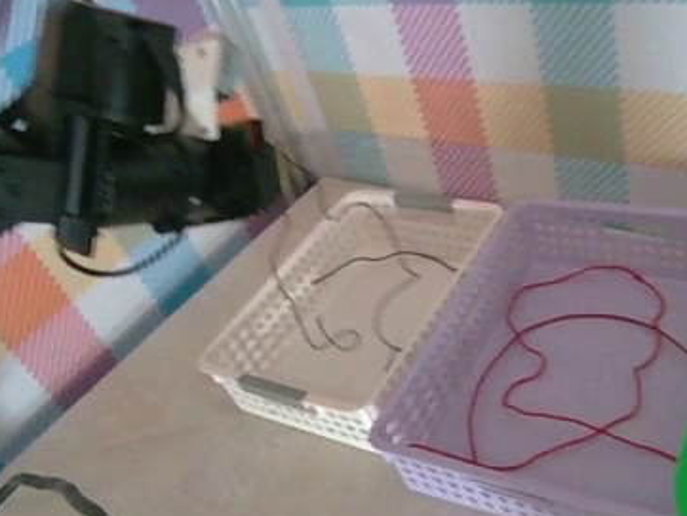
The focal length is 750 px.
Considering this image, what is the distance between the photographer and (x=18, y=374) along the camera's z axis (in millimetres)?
895

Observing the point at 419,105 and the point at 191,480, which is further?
the point at 419,105

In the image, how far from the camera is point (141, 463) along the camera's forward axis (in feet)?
2.56

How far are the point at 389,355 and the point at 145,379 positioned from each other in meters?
0.30

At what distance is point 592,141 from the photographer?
79.3 cm

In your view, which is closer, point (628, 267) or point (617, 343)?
point (617, 343)

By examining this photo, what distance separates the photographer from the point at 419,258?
88.9cm

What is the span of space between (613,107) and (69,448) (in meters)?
0.68

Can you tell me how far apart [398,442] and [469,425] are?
78 millimetres

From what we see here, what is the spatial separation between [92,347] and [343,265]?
33.1 cm

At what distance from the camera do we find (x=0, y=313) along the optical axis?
0.87 meters

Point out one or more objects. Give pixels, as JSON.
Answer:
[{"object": "red cable", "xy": [590, 277]}]

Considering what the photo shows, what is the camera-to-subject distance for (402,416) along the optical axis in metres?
0.63

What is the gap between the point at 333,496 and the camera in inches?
26.21

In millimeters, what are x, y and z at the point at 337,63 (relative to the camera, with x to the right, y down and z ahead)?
(-4, -243, 972)

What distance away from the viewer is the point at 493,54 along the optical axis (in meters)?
0.81

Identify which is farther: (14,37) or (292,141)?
(292,141)

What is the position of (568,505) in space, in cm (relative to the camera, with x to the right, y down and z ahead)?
(15.5, 17.1, 49.2)
